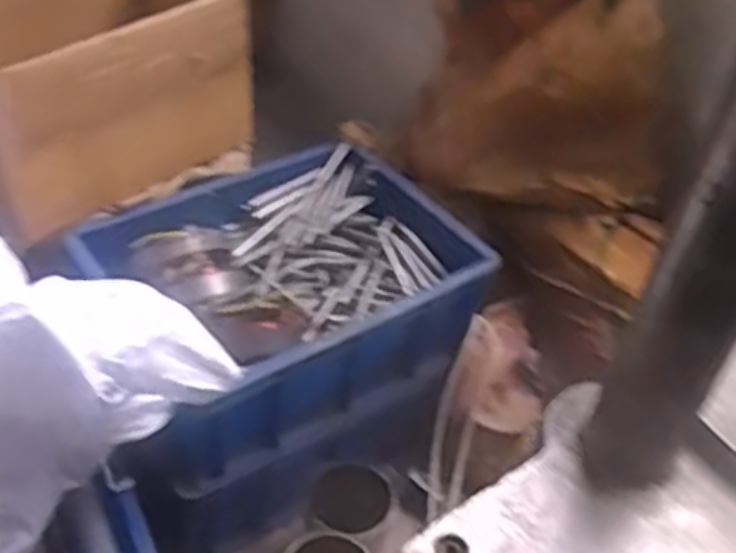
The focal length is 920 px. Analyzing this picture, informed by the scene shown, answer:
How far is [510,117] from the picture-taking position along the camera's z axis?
1.138 metres

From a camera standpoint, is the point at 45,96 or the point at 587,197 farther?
the point at 587,197

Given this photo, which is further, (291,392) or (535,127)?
(535,127)

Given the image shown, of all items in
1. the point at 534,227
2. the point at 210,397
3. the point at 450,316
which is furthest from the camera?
the point at 534,227

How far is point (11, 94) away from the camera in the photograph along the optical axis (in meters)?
0.908

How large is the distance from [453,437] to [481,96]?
42.0 centimetres

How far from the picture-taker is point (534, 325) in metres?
1.165

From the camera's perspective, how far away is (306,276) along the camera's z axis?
110.3 centimetres

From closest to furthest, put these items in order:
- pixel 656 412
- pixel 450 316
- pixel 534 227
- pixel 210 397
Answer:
pixel 656 412, pixel 210 397, pixel 450 316, pixel 534 227

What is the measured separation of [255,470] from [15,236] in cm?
36.7

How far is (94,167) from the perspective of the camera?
1.005 metres

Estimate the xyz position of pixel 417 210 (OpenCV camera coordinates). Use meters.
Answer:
(0.063, -0.083, 1.165)

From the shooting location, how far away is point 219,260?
1.010 m

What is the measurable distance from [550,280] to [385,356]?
264 millimetres

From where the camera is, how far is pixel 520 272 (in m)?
1.165

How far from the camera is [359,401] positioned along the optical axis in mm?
1044

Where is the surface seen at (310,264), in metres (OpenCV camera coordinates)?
(-0.069, -0.014, 1.108)

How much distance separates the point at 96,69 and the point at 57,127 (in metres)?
0.073

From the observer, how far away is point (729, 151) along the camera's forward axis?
1.575 feet

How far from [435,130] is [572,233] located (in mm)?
228

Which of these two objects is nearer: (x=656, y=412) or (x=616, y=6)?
(x=656, y=412)

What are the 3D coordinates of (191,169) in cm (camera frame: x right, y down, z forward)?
(-21.2, -12.9, 110.3)

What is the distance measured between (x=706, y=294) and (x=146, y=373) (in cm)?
42.9
